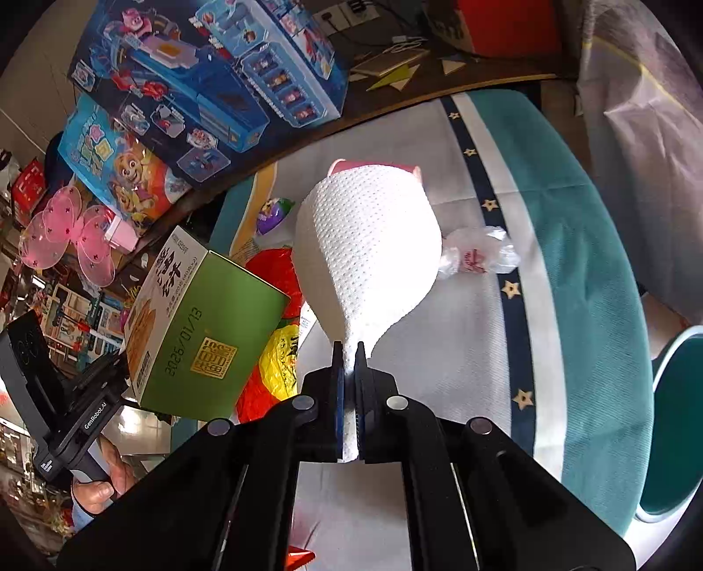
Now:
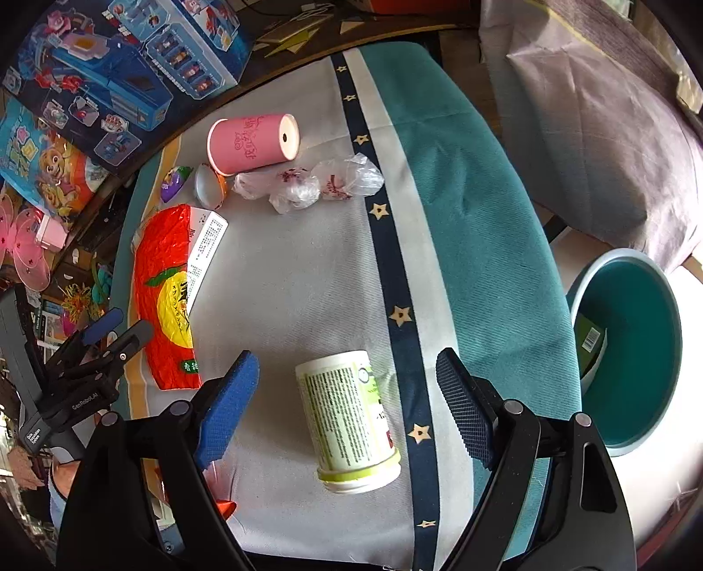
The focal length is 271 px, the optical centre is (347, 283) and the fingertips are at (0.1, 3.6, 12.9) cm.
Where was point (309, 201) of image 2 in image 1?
[447, 274]
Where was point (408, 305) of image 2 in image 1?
[531, 389]
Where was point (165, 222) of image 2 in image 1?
[274, 264]
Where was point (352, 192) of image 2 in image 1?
[490, 269]
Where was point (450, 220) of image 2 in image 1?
[574, 307]
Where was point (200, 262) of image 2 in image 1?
[310, 313]
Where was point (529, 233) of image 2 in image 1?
[636, 323]
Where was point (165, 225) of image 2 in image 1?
[274, 268]
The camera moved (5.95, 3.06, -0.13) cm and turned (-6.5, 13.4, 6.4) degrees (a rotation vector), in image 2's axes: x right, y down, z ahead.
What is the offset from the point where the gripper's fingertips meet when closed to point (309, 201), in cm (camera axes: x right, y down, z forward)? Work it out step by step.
Same point in image 1: (447, 274)
Lens distortion: too large to triangulate
Estimated depth ≈ 21.4 cm
Right of the camera ≈ -3.2 cm
Down from the camera ≈ -6.7 cm
Offset = (right, down, depth) - fingertips = (-3.2, -6.7, 21.4) - (0.1, 3.6, 12.9) = (-3.3, -10.3, 8.5) cm
If I closed now, would that point be between the fingertips? no
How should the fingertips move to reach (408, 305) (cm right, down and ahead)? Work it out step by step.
Same point in image 1: (531, 389)
Lens distortion: too large to triangulate
Estimated depth ≈ 19.3 cm
Right of the camera = (x - centre x) · depth / focal length = (408 - 347) · 19.3 / 271 = 4.3 cm
Down from the camera = (y - centre y) · depth / focal length = (305 - 283) · 19.3 / 271 = 1.6 cm
Offset = (right, down, depth) - fingertips = (4.3, 1.6, 19.3) - (0.1, 3.6, 12.9) = (4.2, -2.0, 6.4) cm
If I closed now, would that point be between the fingertips? no
